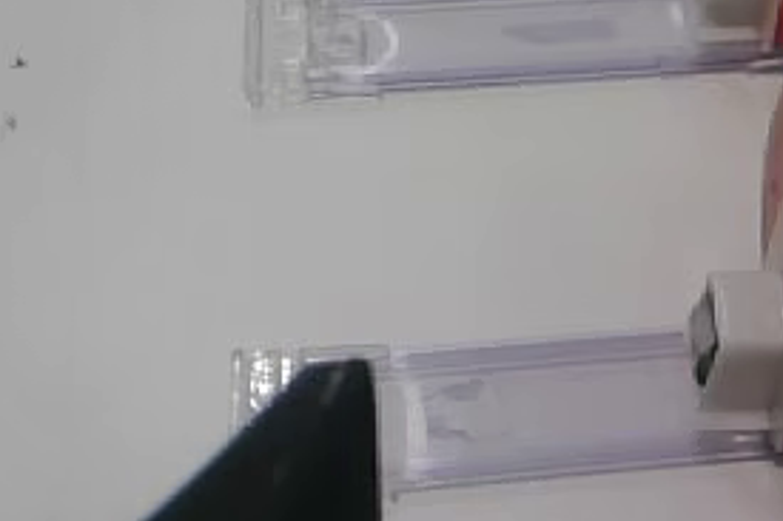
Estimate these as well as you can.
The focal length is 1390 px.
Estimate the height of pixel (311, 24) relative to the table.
0.0 cm
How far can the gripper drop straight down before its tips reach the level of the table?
20.2 cm
